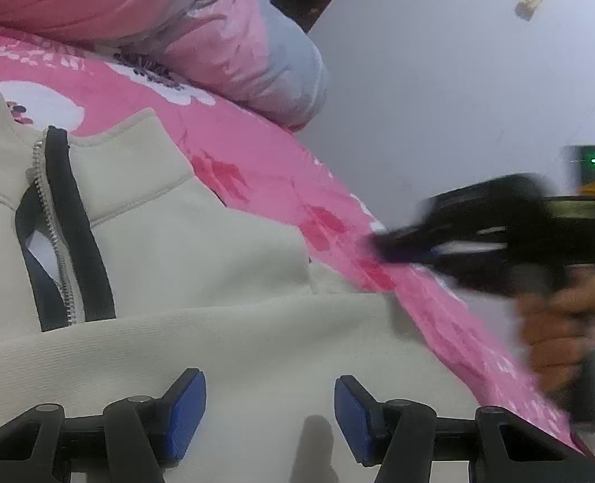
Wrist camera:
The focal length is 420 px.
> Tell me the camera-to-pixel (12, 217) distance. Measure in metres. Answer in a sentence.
The depth is 0.147 m.
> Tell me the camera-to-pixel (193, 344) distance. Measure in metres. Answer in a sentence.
The depth is 0.146 m.
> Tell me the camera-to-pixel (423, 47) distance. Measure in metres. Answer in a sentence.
The depth is 1.430 m.
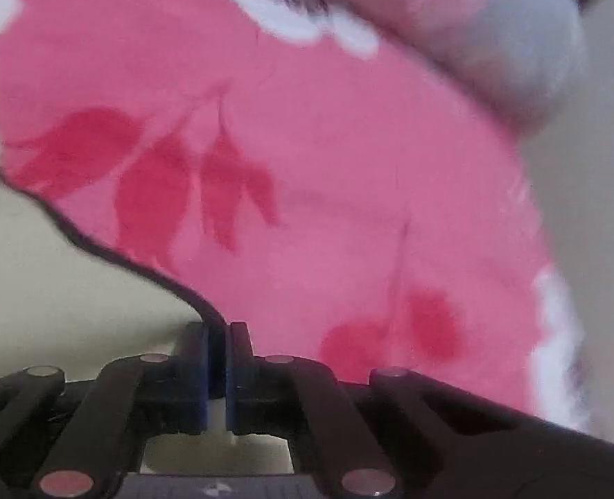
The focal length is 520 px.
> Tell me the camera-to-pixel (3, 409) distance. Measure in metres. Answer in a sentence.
The depth is 0.069 m.
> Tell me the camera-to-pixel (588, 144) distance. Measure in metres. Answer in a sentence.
The depth is 1.283 m.
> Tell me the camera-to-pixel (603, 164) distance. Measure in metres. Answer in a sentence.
The depth is 1.217 m.
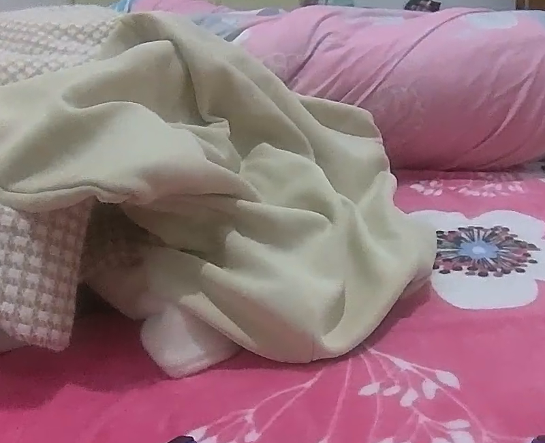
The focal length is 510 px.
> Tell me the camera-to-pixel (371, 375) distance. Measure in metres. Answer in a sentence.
The depth is 0.322 m.
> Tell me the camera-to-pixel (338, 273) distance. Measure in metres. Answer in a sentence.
The depth is 0.375 m.
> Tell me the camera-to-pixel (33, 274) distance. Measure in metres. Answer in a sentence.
The depth is 0.322 m.
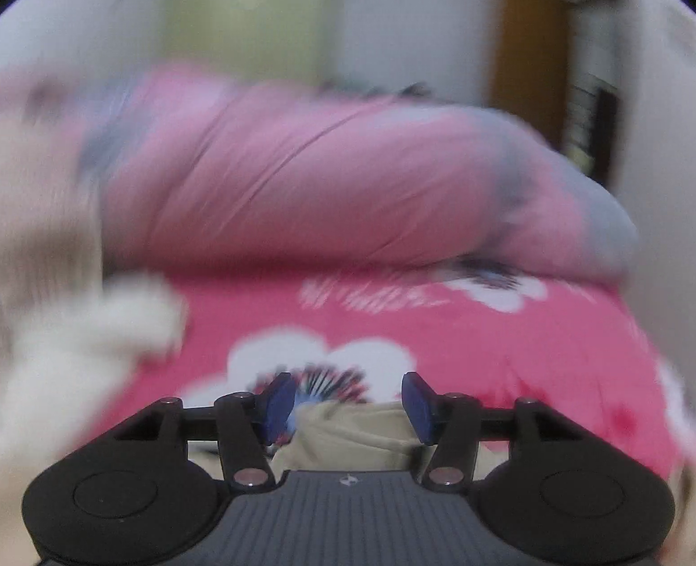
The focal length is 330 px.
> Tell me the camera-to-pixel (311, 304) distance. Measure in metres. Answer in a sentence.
The depth is 0.414 m.
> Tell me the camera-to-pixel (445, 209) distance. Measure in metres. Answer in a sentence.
The depth is 0.470 m.
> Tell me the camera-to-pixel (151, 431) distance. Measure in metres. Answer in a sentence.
The depth is 0.073 m.
